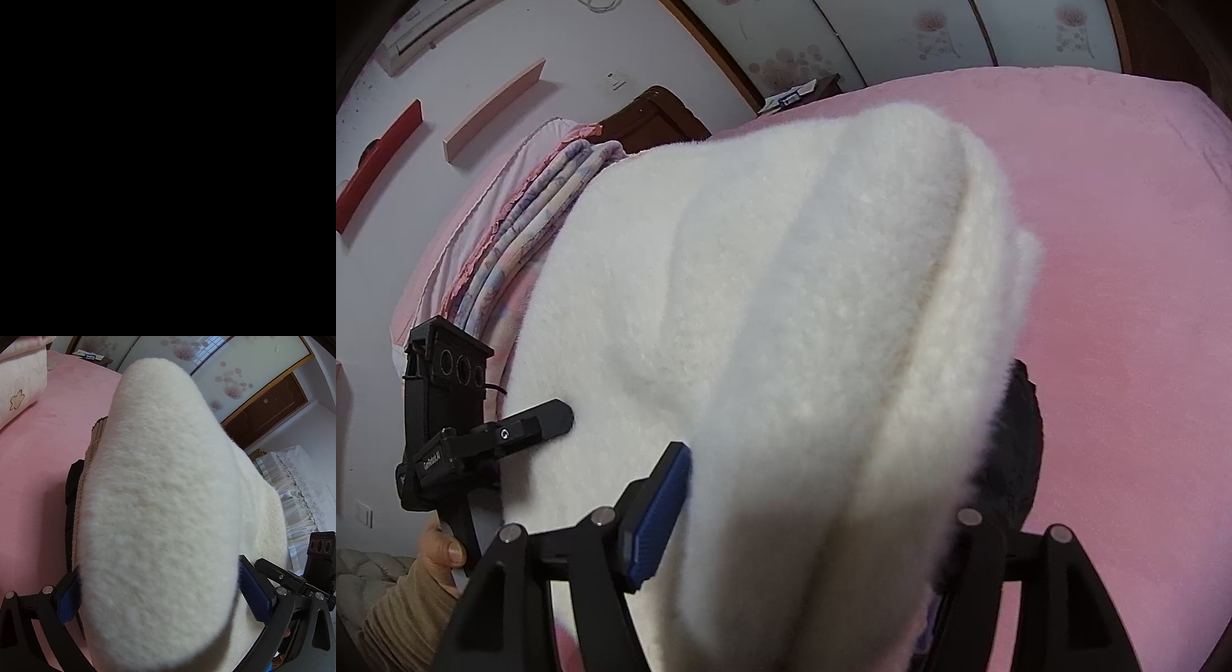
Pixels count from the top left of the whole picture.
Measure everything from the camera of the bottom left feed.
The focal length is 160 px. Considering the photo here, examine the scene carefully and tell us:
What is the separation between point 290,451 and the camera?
1.559 metres

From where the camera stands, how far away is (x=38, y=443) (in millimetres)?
327

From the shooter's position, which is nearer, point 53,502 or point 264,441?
point 53,502

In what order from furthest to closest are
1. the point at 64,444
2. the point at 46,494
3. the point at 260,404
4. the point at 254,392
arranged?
the point at 260,404, the point at 254,392, the point at 64,444, the point at 46,494

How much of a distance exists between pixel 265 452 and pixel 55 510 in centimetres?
289.1

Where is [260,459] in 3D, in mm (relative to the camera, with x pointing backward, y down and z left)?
(-1794, -600, -1210)

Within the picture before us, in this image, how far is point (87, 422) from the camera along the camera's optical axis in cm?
47.2

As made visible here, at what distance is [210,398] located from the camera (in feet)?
5.015

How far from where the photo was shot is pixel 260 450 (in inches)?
90.19

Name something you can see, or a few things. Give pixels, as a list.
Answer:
- ribbed beige hem [86, 470]
- pink bed [8, 496]
- thick fluffy white garment [159, 501]
- pale pillow [1, 398]
- dark garment [71, 501]

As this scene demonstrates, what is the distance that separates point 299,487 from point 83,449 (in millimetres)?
1904

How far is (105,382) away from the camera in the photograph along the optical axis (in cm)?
69.0

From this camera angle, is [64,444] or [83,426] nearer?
[64,444]

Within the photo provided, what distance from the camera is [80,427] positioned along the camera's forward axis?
1.449 ft

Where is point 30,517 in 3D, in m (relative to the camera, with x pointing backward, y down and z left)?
(-0.254, 0.026, 0.303)

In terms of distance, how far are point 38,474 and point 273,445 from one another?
311.9 centimetres

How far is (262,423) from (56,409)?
3057 mm

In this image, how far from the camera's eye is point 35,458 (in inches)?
12.16
